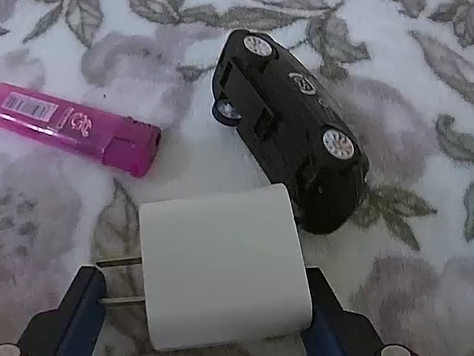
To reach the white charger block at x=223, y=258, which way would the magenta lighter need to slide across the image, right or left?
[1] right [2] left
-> [1]
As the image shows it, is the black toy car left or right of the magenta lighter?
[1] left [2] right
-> [2]
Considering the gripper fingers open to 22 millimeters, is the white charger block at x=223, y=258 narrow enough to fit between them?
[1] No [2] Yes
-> [1]
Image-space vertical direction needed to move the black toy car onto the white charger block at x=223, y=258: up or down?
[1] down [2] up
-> [1]
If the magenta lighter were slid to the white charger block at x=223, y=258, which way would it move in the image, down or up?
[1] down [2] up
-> [1]
